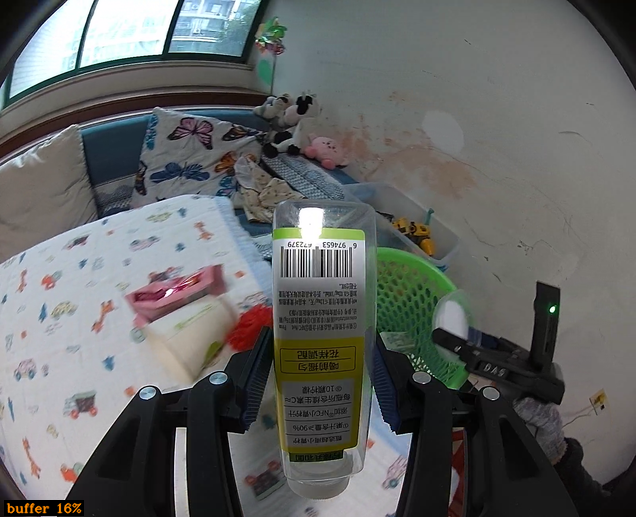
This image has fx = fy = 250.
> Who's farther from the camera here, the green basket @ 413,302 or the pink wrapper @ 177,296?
the green basket
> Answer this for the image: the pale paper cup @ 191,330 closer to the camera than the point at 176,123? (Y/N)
Y
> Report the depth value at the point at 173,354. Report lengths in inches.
7.0 inches
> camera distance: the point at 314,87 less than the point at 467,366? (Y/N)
N
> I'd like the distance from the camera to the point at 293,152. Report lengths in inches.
42.8 inches
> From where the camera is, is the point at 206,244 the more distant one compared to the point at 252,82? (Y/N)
N
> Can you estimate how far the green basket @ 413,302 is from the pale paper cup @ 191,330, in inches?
16.3 inches
